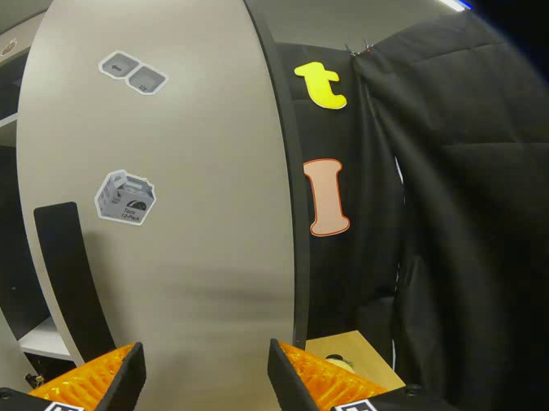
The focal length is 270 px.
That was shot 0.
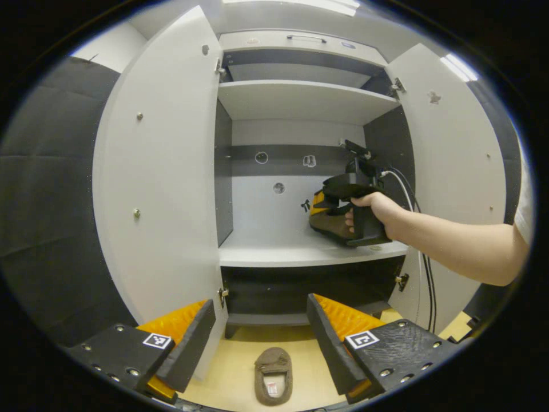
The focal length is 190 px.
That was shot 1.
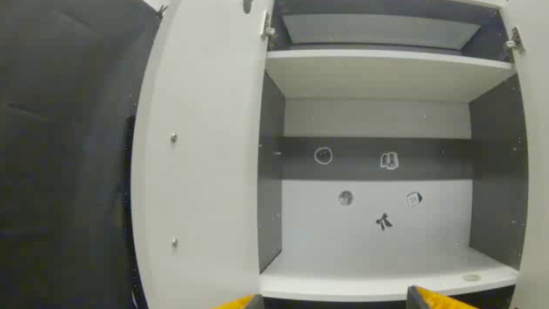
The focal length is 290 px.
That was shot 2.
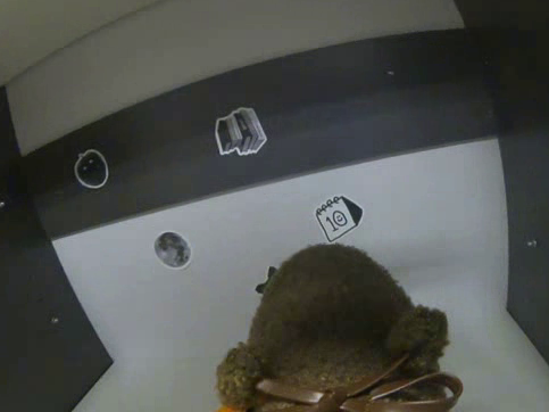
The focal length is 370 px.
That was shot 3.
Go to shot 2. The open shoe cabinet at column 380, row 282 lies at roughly 0.393 m from the camera.
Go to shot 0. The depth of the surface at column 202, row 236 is 0.241 m.
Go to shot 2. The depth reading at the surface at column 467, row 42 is 0.503 m.
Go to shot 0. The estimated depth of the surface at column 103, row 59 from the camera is 0.186 m.
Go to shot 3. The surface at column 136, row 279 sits 0.381 m from the camera.
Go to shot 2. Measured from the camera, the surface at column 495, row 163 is 0.430 m away.
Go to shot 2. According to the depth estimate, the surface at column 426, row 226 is 0.542 m from the camera.
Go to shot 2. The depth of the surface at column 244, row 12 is 0.338 m.
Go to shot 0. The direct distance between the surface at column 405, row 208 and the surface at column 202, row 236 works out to 0.912 m.
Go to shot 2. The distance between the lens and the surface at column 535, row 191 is 0.290 m.
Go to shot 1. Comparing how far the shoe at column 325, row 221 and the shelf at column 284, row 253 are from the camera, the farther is the shoe.
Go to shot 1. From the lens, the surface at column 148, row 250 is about 0.139 m away.
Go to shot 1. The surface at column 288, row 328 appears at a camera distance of 0.439 m.
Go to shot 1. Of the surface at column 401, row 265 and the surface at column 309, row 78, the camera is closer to the surface at column 401, row 265.
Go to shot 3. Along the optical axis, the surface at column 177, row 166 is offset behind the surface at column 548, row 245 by 0.118 m.
